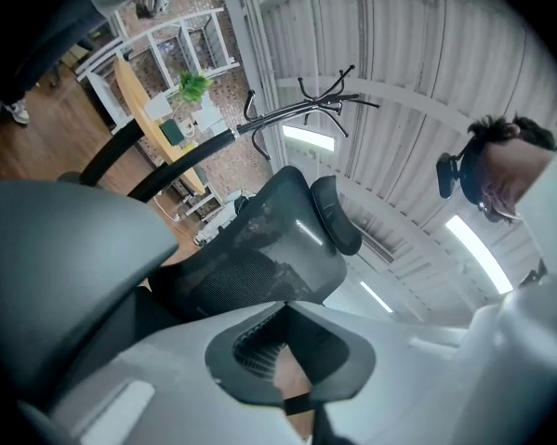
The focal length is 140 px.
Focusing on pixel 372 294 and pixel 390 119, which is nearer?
pixel 390 119

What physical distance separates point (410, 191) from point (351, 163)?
3.441ft

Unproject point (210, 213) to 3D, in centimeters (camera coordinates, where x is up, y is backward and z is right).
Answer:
(21.9, -301.1, -153.9)

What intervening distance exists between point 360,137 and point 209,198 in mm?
2759

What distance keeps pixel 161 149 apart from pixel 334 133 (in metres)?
2.498

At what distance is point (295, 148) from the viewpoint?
2.876 metres

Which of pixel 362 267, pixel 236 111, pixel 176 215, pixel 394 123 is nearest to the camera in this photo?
pixel 394 123

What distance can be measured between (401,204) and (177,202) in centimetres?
375.4

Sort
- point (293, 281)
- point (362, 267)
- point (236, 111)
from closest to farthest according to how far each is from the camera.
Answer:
point (293, 281) → point (236, 111) → point (362, 267)

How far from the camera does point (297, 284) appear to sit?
425mm

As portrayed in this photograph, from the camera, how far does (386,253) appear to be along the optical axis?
87.18 inches

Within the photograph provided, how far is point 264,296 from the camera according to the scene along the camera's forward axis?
1.175 feet

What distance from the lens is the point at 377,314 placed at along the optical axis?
2.954 m

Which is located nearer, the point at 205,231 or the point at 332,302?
the point at 205,231

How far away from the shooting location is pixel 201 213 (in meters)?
2.940

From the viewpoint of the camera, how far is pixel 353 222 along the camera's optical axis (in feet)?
9.596

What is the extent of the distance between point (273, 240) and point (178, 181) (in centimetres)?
267.0

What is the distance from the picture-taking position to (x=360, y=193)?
2.243m

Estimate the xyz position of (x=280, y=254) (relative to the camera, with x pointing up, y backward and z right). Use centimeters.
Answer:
(-9.1, -39.6, 0.5)

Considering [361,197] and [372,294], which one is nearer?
[361,197]

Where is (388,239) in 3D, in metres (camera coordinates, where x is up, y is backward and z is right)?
(-0.309, -2.292, 2.128)

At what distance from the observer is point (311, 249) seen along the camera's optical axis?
18.13 inches

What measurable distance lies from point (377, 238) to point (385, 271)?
89.4 centimetres
